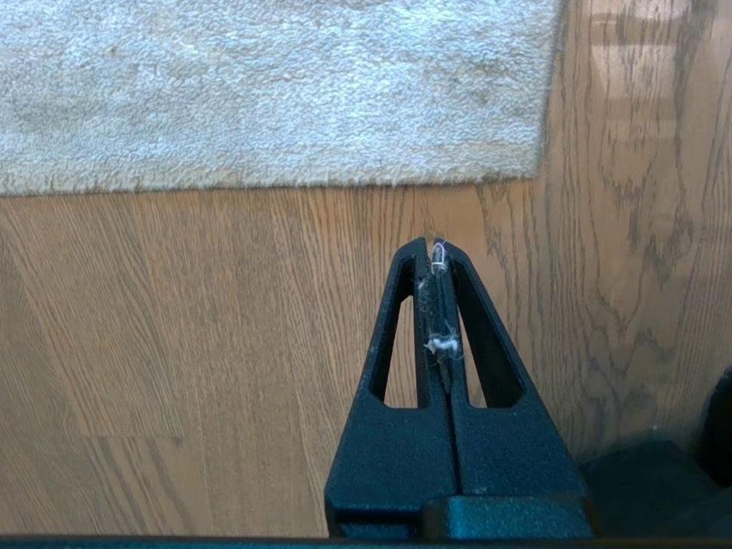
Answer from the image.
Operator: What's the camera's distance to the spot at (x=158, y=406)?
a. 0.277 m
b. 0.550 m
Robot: b
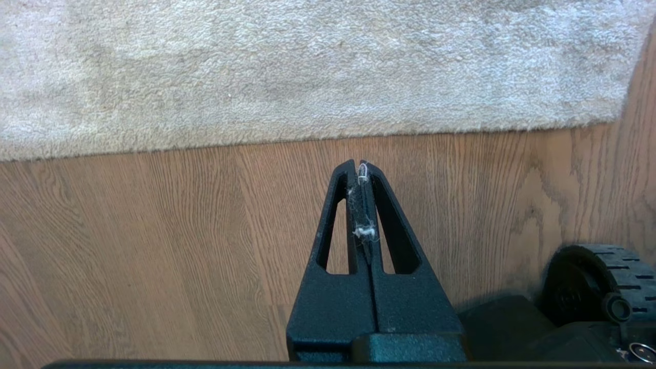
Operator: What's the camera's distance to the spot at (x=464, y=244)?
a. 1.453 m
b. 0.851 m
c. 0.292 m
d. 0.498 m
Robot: d
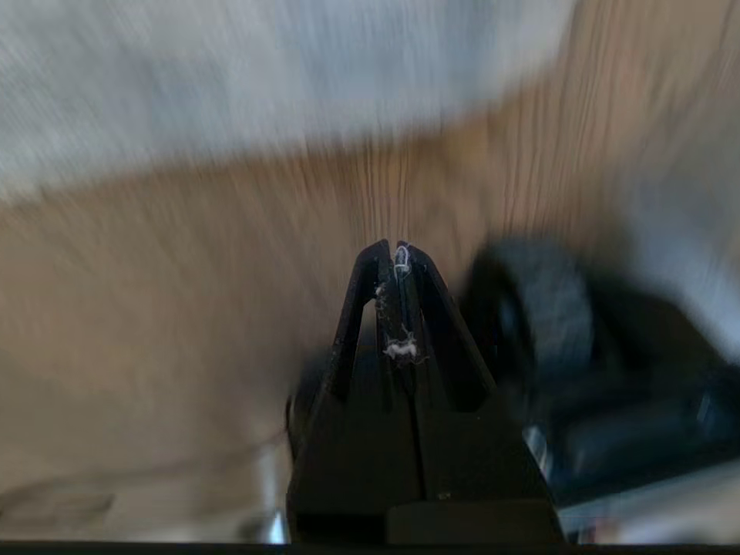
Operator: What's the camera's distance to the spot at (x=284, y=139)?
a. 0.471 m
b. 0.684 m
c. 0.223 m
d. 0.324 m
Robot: d
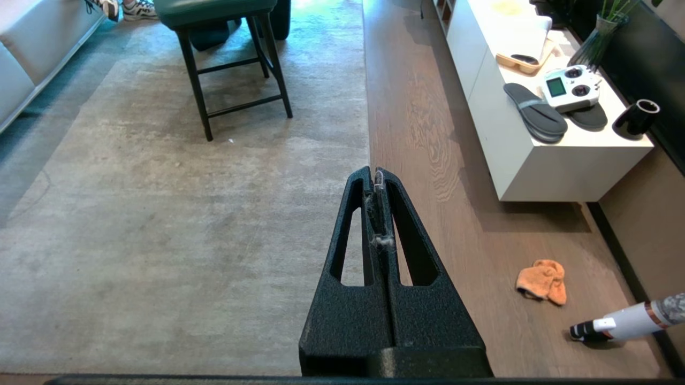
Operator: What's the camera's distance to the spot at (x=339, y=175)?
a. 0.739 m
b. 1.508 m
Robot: b
